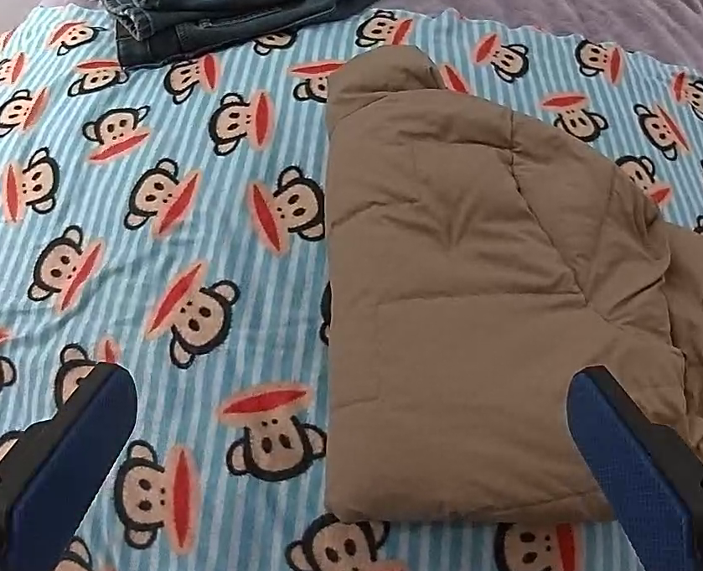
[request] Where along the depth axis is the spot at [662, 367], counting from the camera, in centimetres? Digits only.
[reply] 27.6
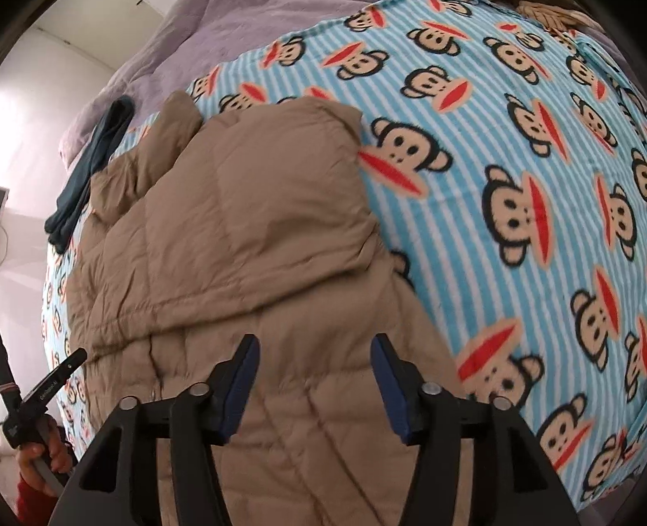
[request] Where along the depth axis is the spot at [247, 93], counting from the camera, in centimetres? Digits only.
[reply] 27.3
